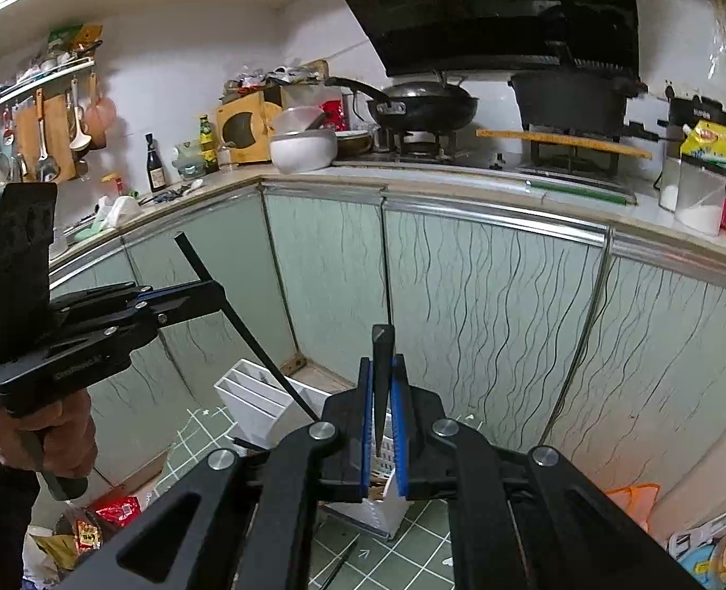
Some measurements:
Question: At what distance from the camera does the spot at pixel [386, 161] appear in mm? Tell me briefly.
Answer: 723 millimetres from the camera.

Question: Depth-wise, which is further back, the spot at pixel [335, 215] or the spot at pixel [212, 103]? Answer in a sentence.
Answer: The spot at pixel [212, 103] is the more distant one.

Question: Looking at this photo, what's the depth of the spot at pixel [517, 292] in mm? Tell me briefly.
Answer: Close to 541 millimetres.

Question: depth of the spot at pixel [522, 336]
Give it in mm. Answer in a sentence.
Answer: The depth is 571 millimetres.

Question: For the log: distance between the spot at pixel [386, 161] and the spot at pixel [212, 103] in mm? Answer in a sentence.
Answer: The distance is about 1000 millimetres.

Question: How do the spot at pixel [534, 242] and the spot at pixel [190, 371] compare, which is closer to the camera? Tell me briefly.
Answer: Looks like the spot at pixel [534, 242].

